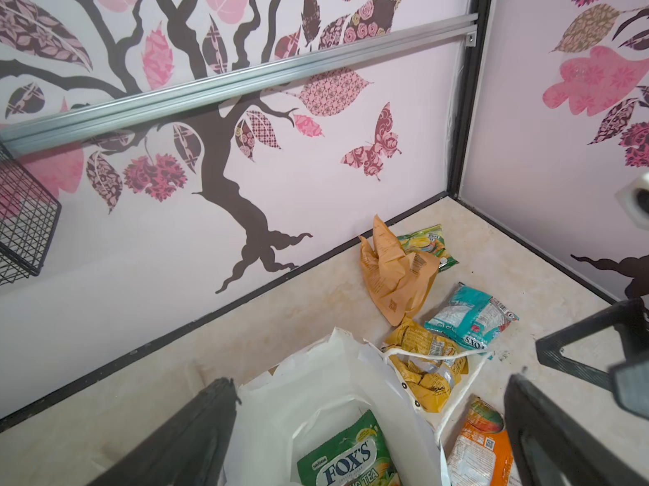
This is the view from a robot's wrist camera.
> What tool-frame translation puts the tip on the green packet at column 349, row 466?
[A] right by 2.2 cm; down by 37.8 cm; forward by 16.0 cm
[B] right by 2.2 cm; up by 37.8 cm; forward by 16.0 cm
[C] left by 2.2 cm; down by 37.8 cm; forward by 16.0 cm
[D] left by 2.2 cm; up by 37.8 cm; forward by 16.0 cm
[C] left by 2.2 cm; down by 37.8 cm; forward by 16.0 cm
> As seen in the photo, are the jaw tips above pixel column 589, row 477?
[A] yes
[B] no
[A] yes
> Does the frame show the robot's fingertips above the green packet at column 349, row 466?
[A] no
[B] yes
[B] yes
